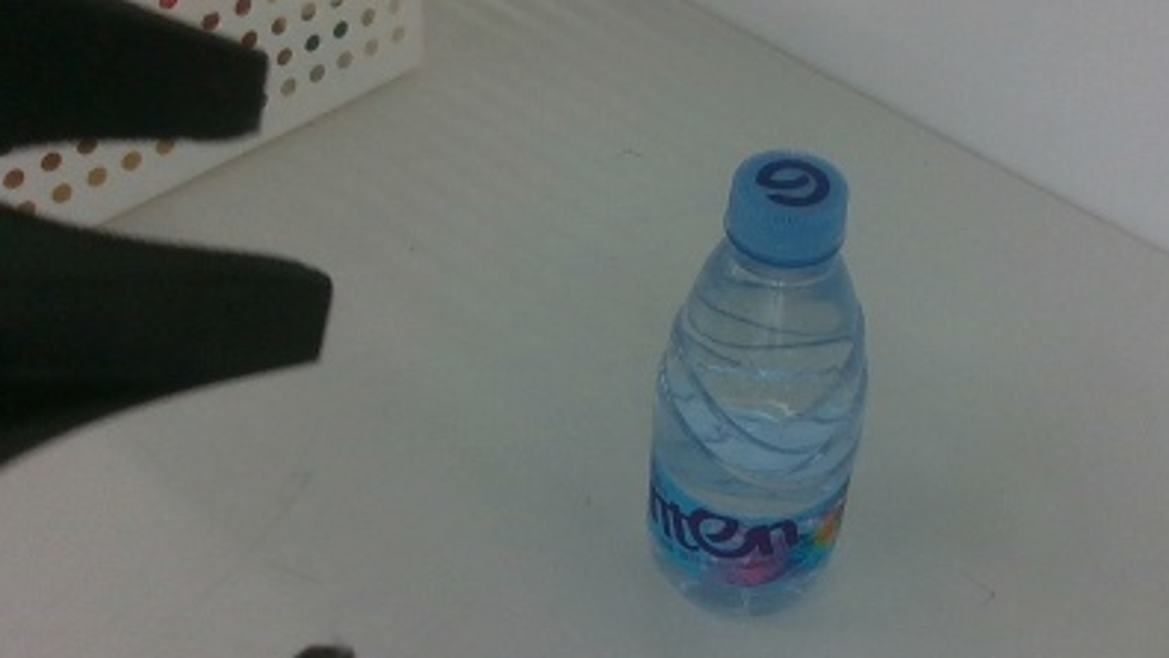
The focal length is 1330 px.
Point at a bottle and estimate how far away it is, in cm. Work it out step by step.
Position in the image: (760, 370)
Edge pixels: (660, 373), (863, 391)
Span in pixels = sqrt((863 - 660)^2 + (391 - 373)^2) = 204 px
Real span ≈ 5.8 cm
Depth = focal length * real span / span in pixels = 1330 * 5.8 / 204 = 37.8 cm
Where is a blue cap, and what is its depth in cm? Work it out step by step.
Position in the image: (786, 213)
Edge pixels: (730, 208), (845, 208)
Span in pixels = 845 - 730 = 115 px
Real span ≈ 2.9 cm
Depth = focal length * real span / span in pixels = 1330 * 2.9 / 115 = 33.5 cm
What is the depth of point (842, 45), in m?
0.655
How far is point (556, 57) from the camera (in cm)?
67.2
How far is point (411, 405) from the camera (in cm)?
50.8
